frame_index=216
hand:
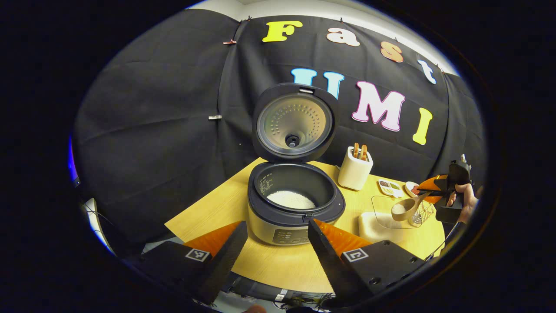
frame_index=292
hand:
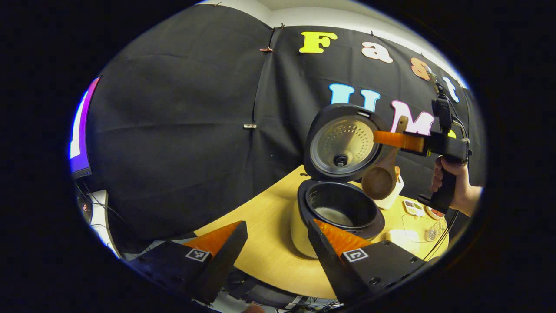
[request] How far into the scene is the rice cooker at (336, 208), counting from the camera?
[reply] It's roughly 42.1 centimetres from the lens.
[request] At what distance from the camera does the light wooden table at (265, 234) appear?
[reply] Roughly 36.2 centimetres from the viewpoint.
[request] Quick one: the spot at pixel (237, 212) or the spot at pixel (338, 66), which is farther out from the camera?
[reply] The spot at pixel (338, 66) is the farther one.
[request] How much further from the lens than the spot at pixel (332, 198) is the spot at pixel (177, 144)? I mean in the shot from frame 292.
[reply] By about 13.4 centimetres.
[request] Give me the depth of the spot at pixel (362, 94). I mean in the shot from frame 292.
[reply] Roughly 68.9 centimetres from the viewpoint.
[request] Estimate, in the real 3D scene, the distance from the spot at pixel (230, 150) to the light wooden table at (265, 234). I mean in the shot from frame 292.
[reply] Just about 68.7 centimetres.
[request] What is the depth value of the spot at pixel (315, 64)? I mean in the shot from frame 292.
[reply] Somewhere near 76.5 centimetres.
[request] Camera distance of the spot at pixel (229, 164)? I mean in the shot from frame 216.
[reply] Maybe 107.5 centimetres.
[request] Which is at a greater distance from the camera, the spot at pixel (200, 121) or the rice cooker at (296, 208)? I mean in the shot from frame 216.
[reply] Probably the spot at pixel (200, 121).
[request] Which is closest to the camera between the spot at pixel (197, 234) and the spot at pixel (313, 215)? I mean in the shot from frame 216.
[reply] The spot at pixel (313, 215) is closer.
